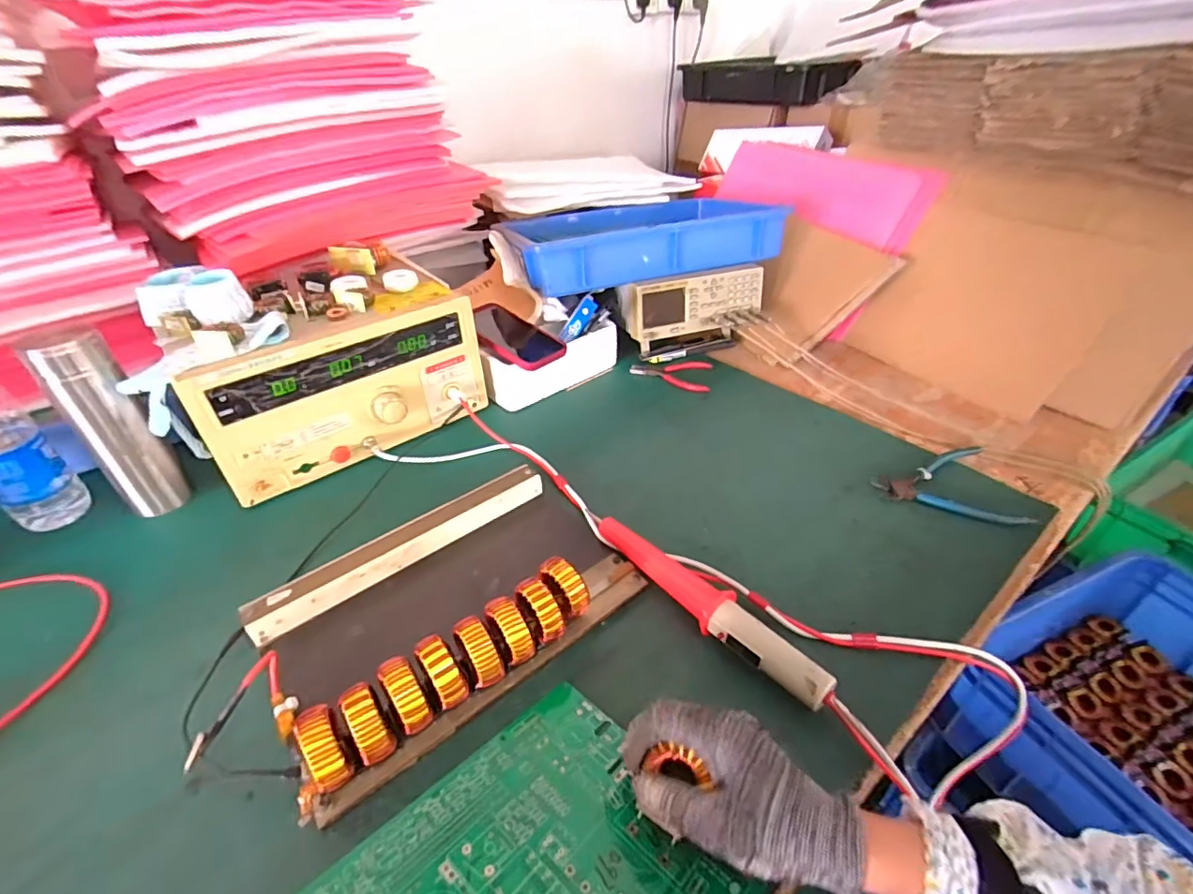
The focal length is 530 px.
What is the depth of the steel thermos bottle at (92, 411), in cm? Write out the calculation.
Edges: (50, 330), (179, 508)
Real size across the view ≈ 23.3 cm
Size in the image = sqrt((179 - 50)^2 + (508 - 330)^2) = 220 px
Depth = focal length * real size / size in the image = 530 * 23.3 / 220 = 56.1 cm
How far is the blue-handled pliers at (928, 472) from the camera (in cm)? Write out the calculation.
Edges: (872, 478), (1039, 522)
Real size across the view ≈ 19.5 cm
Size in the image = sqrt((1039 - 872)^2 + (522 - 478)^2) = 173 px
Depth = focal length * real size / size in the image = 530 * 19.5 / 173 = 59.7 cm
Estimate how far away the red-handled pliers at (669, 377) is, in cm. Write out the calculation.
Edges: (629, 368), (713, 368)
Real size across the view ≈ 12.9 cm
Size in the image = 713 - 629 = 84 px
Depth = focal length * real size / size in the image = 530 * 12.9 / 84 = 81.4 cm
